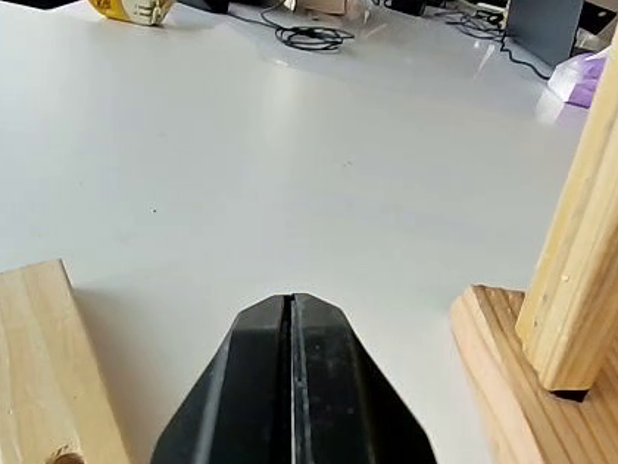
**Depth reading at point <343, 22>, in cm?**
87.5 cm.

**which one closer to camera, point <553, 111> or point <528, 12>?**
Point <553, 111>.

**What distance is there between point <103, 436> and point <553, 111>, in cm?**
68.8 cm.

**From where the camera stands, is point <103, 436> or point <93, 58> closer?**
Point <103, 436>.

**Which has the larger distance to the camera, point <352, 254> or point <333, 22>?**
Point <333, 22>.

